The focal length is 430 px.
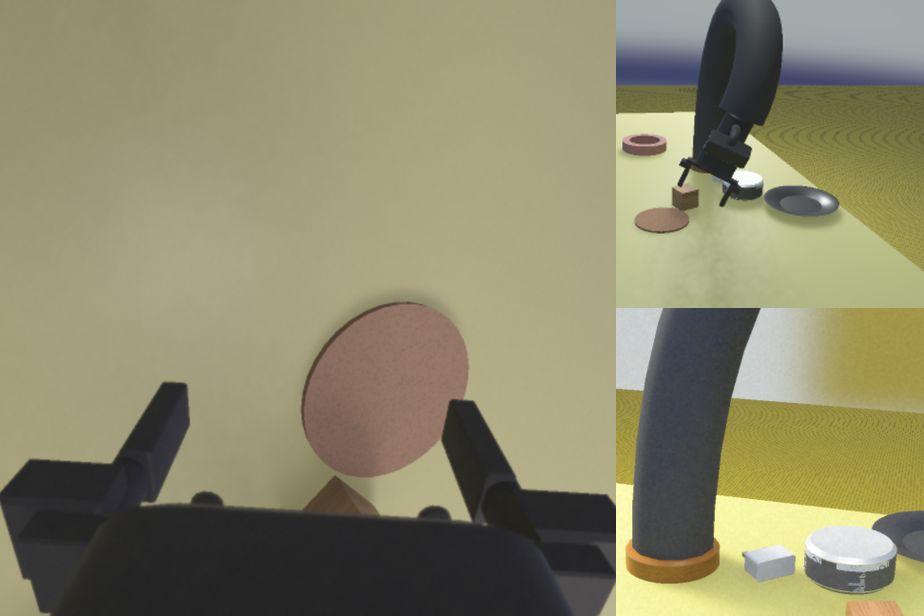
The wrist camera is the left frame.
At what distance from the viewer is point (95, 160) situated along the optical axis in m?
0.145

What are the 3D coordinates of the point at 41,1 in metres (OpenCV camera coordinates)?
(-0.079, -0.091, 0.128)

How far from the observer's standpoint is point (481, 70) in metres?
0.188

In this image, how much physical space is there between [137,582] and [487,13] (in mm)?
226

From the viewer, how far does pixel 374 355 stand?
8.11 inches

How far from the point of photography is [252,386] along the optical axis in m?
0.191

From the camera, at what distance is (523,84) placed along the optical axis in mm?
198

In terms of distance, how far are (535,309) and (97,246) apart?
226 mm

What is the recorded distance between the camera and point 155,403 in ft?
0.340

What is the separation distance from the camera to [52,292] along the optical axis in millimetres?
151

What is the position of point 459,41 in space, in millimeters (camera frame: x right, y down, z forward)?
(64, -112, 180)

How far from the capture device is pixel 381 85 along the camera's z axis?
0.174 m

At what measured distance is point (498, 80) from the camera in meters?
0.193

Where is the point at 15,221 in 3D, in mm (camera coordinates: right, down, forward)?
(-96, -28, 141)

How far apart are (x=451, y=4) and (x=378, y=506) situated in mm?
247
